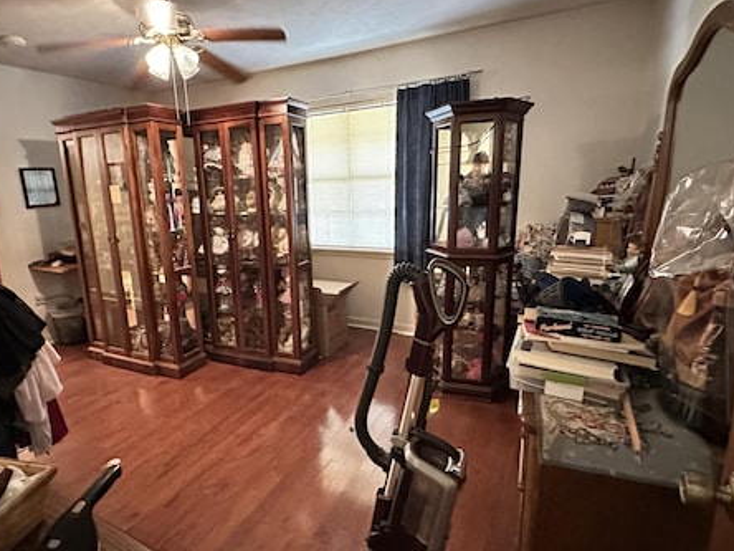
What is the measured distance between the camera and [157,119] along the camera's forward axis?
2870 millimetres

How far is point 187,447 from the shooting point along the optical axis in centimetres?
226

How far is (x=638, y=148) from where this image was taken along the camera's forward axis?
3007 mm

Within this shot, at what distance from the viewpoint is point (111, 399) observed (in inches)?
109

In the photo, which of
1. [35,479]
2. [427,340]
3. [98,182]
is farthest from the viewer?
[98,182]

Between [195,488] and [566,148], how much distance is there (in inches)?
128

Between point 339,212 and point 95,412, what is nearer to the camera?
point 95,412

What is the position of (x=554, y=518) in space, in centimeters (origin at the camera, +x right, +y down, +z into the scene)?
(43, 58, 106)

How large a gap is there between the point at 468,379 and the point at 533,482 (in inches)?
72.3

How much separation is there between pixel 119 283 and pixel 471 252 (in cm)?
272

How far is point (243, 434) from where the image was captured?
94.8 inches

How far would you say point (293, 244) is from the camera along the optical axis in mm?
3125

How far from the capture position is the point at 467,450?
2342 mm

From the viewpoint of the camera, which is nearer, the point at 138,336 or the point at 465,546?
the point at 465,546

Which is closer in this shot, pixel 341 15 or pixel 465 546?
pixel 465 546

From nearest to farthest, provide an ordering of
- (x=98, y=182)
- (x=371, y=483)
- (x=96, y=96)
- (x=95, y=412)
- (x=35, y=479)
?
1. (x=35, y=479)
2. (x=371, y=483)
3. (x=95, y=412)
4. (x=98, y=182)
5. (x=96, y=96)

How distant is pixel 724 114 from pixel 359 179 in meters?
2.84

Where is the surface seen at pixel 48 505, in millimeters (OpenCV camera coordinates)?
(-682, 491, 818)

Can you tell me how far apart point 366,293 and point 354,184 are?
1077mm

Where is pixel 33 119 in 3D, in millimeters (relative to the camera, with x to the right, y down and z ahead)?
(-3112, -1448, 3531)

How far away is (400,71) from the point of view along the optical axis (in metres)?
3.55

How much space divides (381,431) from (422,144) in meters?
2.26

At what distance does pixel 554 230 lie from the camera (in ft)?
10.5
